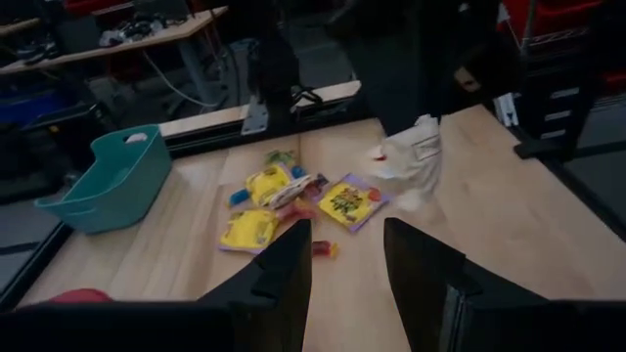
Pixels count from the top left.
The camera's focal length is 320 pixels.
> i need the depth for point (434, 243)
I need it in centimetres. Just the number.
8.3
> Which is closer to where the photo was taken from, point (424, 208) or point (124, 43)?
point (424, 208)
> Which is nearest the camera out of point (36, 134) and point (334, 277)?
point (334, 277)
